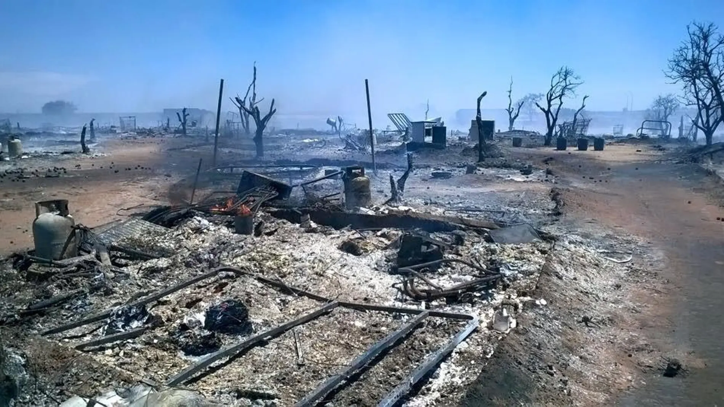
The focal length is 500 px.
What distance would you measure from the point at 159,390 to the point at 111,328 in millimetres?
2266

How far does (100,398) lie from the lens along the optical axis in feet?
14.1

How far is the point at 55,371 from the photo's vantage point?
490 cm

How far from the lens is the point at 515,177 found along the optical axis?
65.6 feet

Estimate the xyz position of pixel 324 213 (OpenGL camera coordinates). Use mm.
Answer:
(-882, -239, -11688)

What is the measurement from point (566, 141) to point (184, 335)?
34.5 m

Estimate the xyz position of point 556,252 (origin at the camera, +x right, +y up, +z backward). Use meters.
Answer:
(3.59, -0.90, -9.25)

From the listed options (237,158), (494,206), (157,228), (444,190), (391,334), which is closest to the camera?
(391,334)

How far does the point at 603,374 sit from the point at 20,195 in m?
17.3

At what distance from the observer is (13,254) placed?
8773 mm

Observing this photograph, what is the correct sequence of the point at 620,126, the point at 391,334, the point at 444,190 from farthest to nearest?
the point at 620,126 → the point at 444,190 → the point at 391,334

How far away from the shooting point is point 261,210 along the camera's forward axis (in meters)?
12.0

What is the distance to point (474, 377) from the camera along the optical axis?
511 cm

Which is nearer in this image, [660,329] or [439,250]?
[660,329]

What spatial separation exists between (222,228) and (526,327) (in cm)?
685

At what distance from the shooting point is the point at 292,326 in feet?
20.6

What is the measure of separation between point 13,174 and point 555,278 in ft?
71.1

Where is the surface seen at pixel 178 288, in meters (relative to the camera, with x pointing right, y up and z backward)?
(-2.68, -1.24, -7.32)

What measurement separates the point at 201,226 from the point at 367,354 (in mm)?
6614

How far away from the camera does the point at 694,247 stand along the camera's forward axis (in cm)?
1009

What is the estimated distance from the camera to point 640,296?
7820 mm

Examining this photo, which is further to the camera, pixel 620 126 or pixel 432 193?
pixel 620 126

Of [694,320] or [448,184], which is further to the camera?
[448,184]
